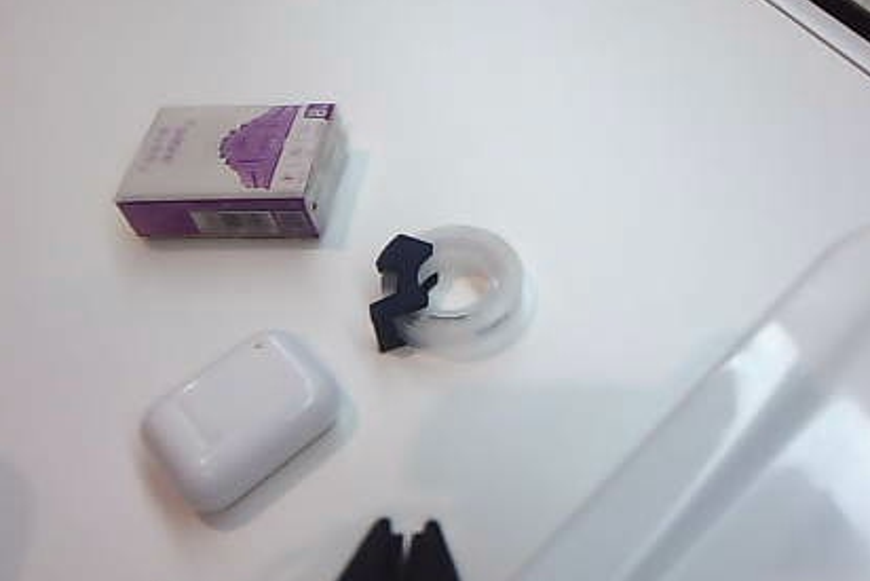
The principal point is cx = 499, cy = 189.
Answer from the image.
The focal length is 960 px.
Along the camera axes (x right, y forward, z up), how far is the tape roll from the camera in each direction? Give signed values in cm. (-1.5, 33.4, -3.5)
